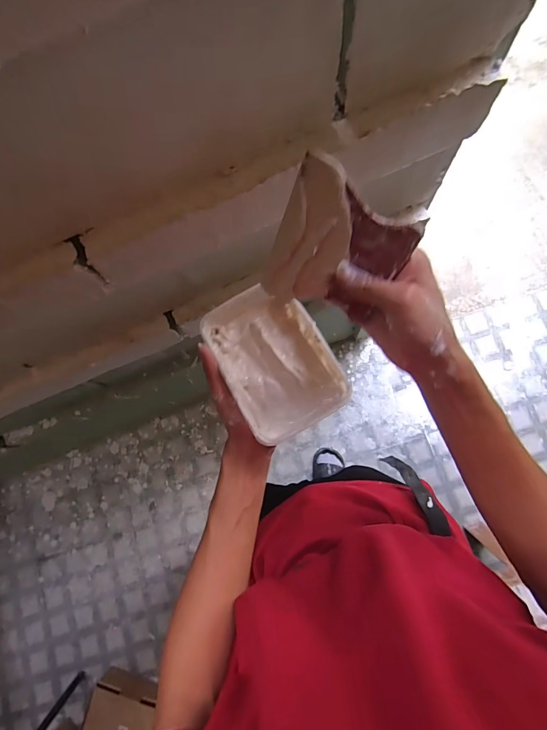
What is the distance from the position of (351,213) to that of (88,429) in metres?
1.550

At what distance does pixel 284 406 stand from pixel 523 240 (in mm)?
1554

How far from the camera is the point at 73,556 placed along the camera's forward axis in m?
1.462

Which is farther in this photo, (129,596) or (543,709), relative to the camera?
(129,596)

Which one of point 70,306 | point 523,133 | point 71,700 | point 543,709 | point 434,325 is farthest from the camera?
point 523,133

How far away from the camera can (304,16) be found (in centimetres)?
30.6

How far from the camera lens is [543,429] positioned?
1.404m

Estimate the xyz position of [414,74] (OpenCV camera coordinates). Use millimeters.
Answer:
(153, -314, 399)

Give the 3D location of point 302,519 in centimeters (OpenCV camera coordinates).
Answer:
(3.5, 18.9, 45.3)

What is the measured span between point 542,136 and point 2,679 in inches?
119.69

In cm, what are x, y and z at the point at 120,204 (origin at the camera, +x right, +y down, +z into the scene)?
(-17.3, -18.0, 41.5)

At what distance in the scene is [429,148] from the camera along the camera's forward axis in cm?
46.9

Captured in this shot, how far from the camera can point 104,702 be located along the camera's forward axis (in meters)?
1.251

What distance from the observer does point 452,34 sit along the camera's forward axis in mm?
373

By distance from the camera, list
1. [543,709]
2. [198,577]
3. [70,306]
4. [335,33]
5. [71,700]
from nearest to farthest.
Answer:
1. [543,709]
2. [335,33]
3. [198,577]
4. [70,306]
5. [71,700]

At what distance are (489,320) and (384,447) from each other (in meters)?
0.665

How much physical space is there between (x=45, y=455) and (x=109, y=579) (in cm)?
55.4

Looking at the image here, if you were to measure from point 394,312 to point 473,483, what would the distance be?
0.193 metres

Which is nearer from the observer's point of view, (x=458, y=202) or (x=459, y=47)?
(x=459, y=47)

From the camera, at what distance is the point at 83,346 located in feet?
2.261

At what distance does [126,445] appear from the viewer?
1.521 metres

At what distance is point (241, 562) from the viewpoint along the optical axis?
0.391 metres

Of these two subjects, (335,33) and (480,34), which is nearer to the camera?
(335,33)
